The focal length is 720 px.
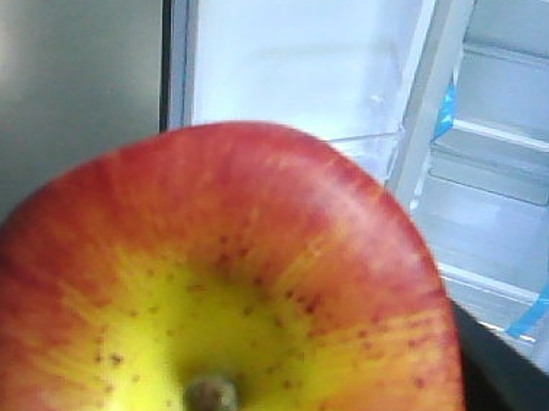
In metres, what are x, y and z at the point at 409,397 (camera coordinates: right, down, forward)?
(0.016, 0.023, 0.089)

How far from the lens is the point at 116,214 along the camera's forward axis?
3.54 inches

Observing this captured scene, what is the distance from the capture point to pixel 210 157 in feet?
0.304

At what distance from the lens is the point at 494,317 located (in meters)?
1.411

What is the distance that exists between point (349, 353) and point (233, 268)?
0.018m

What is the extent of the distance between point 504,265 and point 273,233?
1657mm

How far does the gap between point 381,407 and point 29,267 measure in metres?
0.046

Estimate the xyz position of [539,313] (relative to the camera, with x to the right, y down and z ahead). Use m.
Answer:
(0.487, 0.198, 1.375)

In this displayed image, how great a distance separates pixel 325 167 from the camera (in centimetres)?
9.4

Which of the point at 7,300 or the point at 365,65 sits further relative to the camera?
the point at 365,65

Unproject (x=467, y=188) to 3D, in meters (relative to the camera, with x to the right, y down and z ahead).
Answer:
(0.436, -0.039, 1.660)

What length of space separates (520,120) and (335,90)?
2.475 feet

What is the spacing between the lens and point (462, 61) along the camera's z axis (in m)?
1.563

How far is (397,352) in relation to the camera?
0.294 ft

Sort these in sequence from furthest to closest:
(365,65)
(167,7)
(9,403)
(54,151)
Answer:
(54,151), (365,65), (167,7), (9,403)

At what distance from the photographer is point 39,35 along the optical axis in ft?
8.688

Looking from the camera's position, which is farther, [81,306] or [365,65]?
[365,65]

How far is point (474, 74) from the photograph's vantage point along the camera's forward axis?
5.172 ft

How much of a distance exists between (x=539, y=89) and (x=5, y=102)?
1624 mm

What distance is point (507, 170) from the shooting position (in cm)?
168.9

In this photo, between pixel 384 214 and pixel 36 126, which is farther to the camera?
pixel 36 126

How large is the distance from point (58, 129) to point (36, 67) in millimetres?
400

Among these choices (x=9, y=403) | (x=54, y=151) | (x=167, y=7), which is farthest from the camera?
(x=54, y=151)
